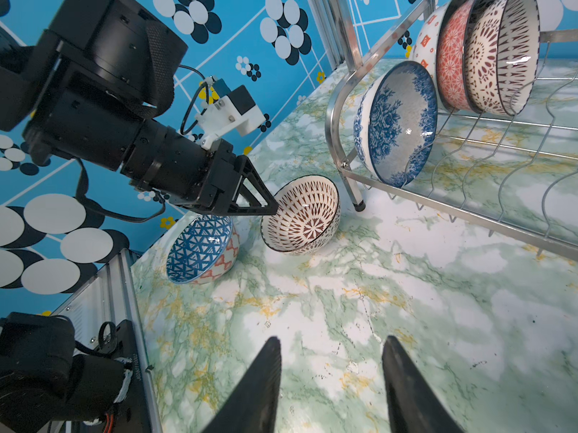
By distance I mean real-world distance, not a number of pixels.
**Question:** how far between point column 124, row 57 and point column 218, row 356
A rough figure will do.
**Answer:** 12 in

**Question:** How far off is point column 124, row 57 from whoever took this picture? A rough figure will do.
**Answer:** 8 in

**Question:** quick q: point column 288, row 275 under 30 in from the cam?
**Answer:** yes

**Question:** Need to know the nearer one: point column 526, row 206 or point column 218, row 356.
**Answer:** point column 526, row 206

**Question:** So which is further, point column 73, row 69 or point column 362, row 303?
**Answer:** point column 362, row 303

**Question:** Determine the distance from point column 362, row 303 to point column 426, row 190. A rough figure will do.
**Answer:** 6 in

**Question:** Where along the depth axis is point column 426, row 190, counting from the camera? A rough figure will do.
**Answer:** 12 in

